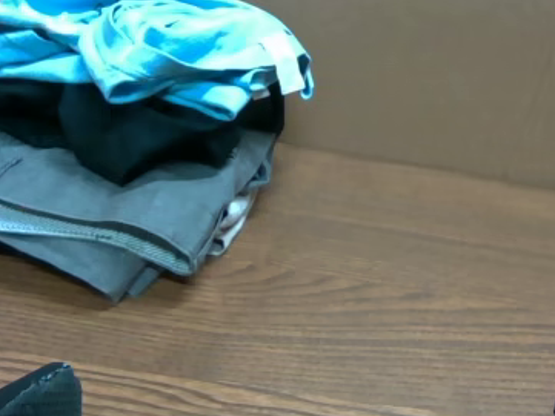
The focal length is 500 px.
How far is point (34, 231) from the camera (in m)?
0.308
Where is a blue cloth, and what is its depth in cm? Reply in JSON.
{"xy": [188, 46], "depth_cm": 34.0}
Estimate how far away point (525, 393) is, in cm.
33.0
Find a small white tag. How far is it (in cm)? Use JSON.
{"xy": [277, 46], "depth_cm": 38.1}
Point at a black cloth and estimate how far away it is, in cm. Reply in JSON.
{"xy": [123, 137], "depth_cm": 32.7}
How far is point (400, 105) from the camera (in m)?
0.592
